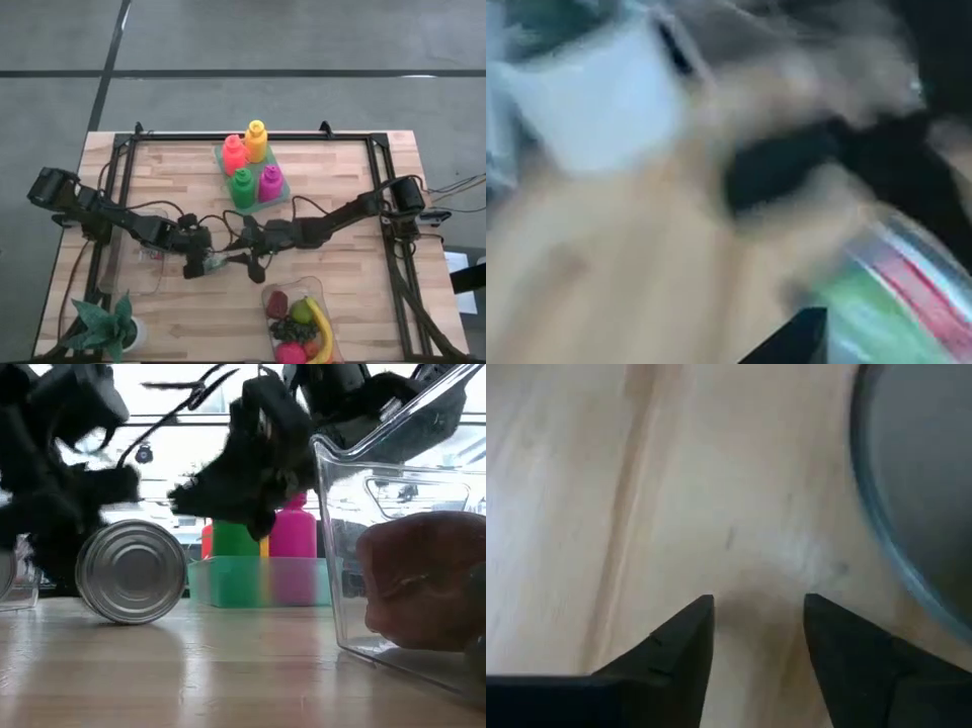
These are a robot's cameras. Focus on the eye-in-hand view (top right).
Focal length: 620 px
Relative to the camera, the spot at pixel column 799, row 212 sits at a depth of 0.31 meters.
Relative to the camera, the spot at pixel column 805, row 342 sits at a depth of 0.09 meters.
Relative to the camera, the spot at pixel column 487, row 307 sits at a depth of 0.34 meters.
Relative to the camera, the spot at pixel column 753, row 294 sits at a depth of 0.28 meters.
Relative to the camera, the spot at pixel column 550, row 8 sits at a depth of 0.38 meters.
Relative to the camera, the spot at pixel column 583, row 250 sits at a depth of 0.35 meters.
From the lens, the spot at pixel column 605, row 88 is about 0.37 meters away.
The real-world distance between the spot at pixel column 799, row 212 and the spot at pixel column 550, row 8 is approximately 0.19 meters.
